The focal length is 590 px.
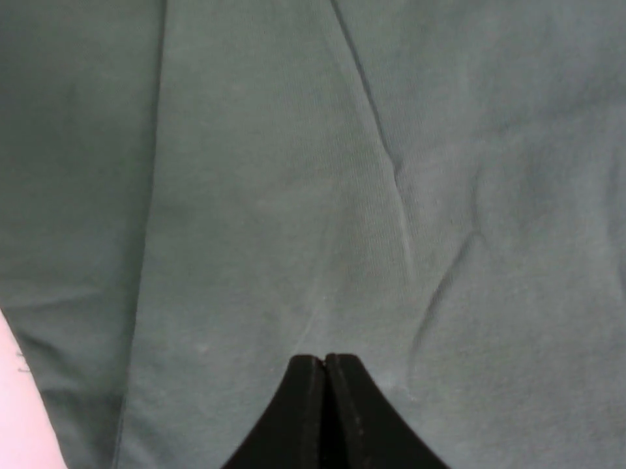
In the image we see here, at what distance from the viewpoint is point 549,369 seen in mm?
162

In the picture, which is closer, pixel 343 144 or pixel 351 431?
pixel 351 431

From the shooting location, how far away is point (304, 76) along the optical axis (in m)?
0.181

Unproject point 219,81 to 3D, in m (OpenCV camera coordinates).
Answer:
(-0.029, -0.048, 0.184)

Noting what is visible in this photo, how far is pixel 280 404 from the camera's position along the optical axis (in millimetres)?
93

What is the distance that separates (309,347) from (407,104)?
7.7 cm

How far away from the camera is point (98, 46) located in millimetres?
191

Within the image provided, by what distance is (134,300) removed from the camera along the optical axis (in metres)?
0.179

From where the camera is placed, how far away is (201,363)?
0.570ft

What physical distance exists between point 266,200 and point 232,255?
0.020 m

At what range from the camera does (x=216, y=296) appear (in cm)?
17.6

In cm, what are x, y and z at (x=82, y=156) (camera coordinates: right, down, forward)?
(-7.3, -2.5, 18.7)

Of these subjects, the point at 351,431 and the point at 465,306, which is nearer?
the point at 351,431

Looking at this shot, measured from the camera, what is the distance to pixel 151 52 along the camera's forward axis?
18.9cm

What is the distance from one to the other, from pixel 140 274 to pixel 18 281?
1.56 inches

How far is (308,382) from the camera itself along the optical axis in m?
0.100

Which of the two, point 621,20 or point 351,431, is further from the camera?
point 621,20

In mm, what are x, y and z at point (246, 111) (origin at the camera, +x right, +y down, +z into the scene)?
(-20, -38, 182)

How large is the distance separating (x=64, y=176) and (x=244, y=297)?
0.070 m

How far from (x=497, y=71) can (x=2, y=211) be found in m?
0.158

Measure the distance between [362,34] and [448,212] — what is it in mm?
60
